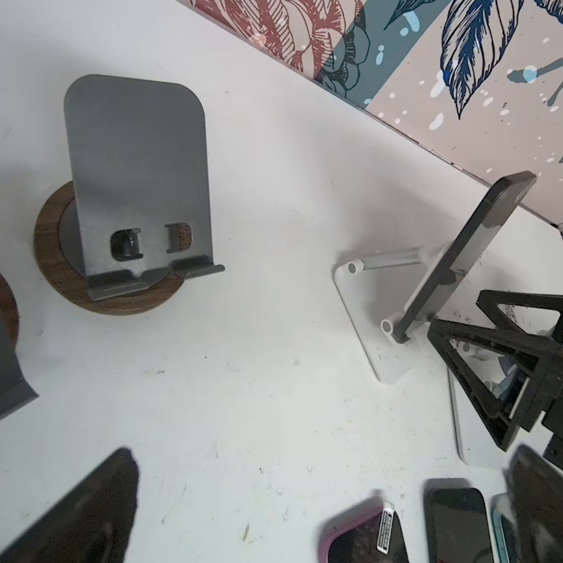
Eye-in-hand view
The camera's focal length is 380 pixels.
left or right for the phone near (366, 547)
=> right
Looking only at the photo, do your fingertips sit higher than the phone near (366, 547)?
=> yes
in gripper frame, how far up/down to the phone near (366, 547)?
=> down: 20.7 cm
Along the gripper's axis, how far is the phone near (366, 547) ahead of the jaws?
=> 8.6 cm
